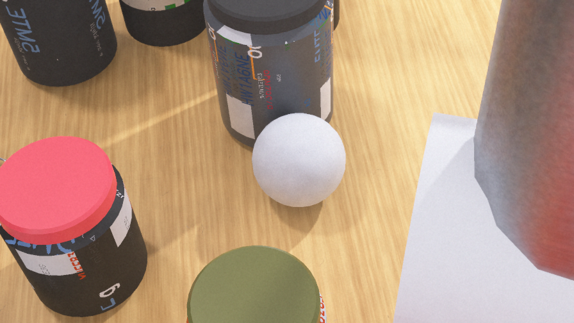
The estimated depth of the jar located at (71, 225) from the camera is 0.443 m.
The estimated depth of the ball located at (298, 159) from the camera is 0.517 m.
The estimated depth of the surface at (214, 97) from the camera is 0.636 m.
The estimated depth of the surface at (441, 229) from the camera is 0.269 m.
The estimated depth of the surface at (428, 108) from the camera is 0.617 m.
